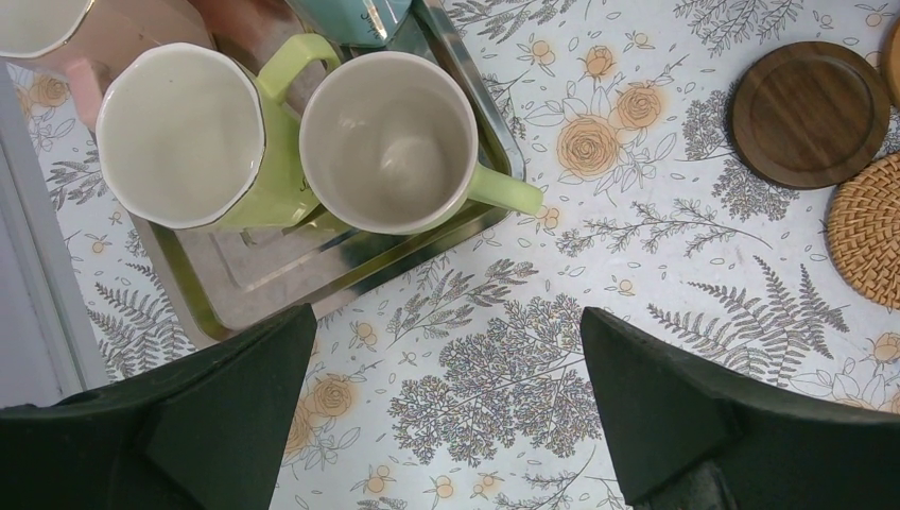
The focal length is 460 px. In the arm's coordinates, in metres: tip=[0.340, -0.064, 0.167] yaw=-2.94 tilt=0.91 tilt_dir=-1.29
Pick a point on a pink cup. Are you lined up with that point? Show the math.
Pink cup: pixel (76, 37)
Where the gripper would land if it went straight down: (473, 296)
Gap right in the picture ≈ -0.179 m
Gap up in the picture ≈ 0.125 m
Picture right, in the arm's axes = (cos(yaw), sin(yaw)) = (cos(-2.94), sin(-2.94)) = (-0.980, -0.200)
Picture up, in the arm's axes = (-sin(yaw), cos(yaw)) = (0.200, -0.980)
Move = gap right × picture right + gap up × picture up = -0.179 × (-0.980, -0.200) + 0.125 × (0.200, -0.980) = (0.200, -0.087) m
New position = tip + move = (0.340, -0.064) + (0.200, -0.087) = (0.540, -0.151) m
Distance to move = √(0.200² + (-0.087)²) = 0.218 m
Lined up (within 0.02 m)? 0.218 ≥ 0.02, so no
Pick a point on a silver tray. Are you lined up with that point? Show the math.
Silver tray: pixel (236, 275)
Where the gripper would land if it went straight down: (473, 296)
Gap right in the picture ≈ -0.167 m
Gap up in the picture ≈ 0.014 m
Picture right, in the arm's axes = (cos(yaw), sin(yaw)) = (cos(-2.94), sin(-2.94)) = (-0.980, -0.200)
Picture up, in the arm's axes = (-sin(yaw), cos(yaw)) = (0.200, -0.980)
Move = gap right × picture right + gap up × picture up = -0.167 × (-0.980, -0.200) + 0.014 × (0.200, -0.980) = (0.166, 0.020) m
New position = tip + move = (0.340, -0.064) + (0.166, 0.020) = (0.506, -0.044) m
Distance to move = √(0.166² + 0.020²) = 0.167 m
Lined up (within 0.02 m)? 0.167 ≥ 0.02, so no
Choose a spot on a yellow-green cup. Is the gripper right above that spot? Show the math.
Yellow-green cup: pixel (197, 130)
Where the gripper would land if it went straight down: (473, 296)
Gap right in the picture ≈ -0.153 m
Gap up in the picture ≈ 0.097 m
Picture right, in the arm's axes = (cos(yaw), sin(yaw)) = (cos(-2.94), sin(-2.94)) = (-0.980, -0.200)
Picture up, in the arm's axes = (-sin(yaw), cos(yaw)) = (0.200, -0.980)
Move = gap right × picture right + gap up × picture up = -0.153 × (-0.980, -0.200) + 0.097 × (0.200, -0.980) = (0.169, -0.064) m
New position = tip + move = (0.340, -0.064) + (0.169, -0.064) = (0.509, -0.128) m
Distance to move = √(0.169² + (-0.064)²) = 0.181 m
Lined up (within 0.02 m)? 0.181 ≥ 0.02, so no
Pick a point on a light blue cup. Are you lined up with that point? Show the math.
Light blue cup: pixel (355, 21)
Where the gripper would land if it went straight down: (473, 296)
Gap right in the picture ≈ -0.064 m
Gap up in the picture ≈ 0.158 m
Picture right, in the arm's axes = (cos(yaw), sin(yaw)) = (cos(-2.94), sin(-2.94)) = (-0.980, -0.200)
Picture up, in the arm's axes = (-sin(yaw), cos(yaw)) = (0.200, -0.980)
Move = gap right × picture right + gap up × picture up = -0.064 × (-0.980, -0.200) + 0.158 × (0.200, -0.980) = (0.094, -0.142) m
New position = tip + move = (0.340, -0.064) + (0.094, -0.142) = (0.434, -0.206) m
Distance to move = √(0.094² + (-0.142)²) = 0.170 m
Lined up (within 0.02 m)? 0.170 ≥ 0.02, so no
